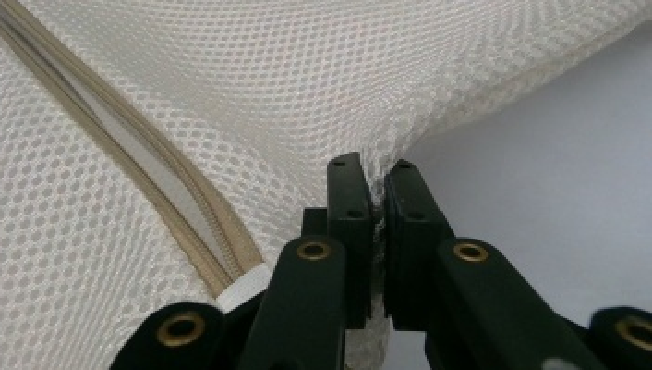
Prompt: Which one's further back, point (39, 50) or point (614, 328)?
Response: Point (39, 50)

Prompt: How far away does point (599, 350) sit from the point where this was shot?
Response: About 0.055 metres

Prompt: Is point (447, 211) nearer the camera than point (241, 0), or is it the reverse?
Response: Point (447, 211)

Prompt: Can you tell how far point (566, 97) is from the camera?
Response: About 0.169 metres

Prompt: Need depth of point (10, 172) from the camera.
Response: About 0.156 metres

Prompt: Estimate the true distance between point (10, 172) and point (599, 350).
Response: About 0.190 metres

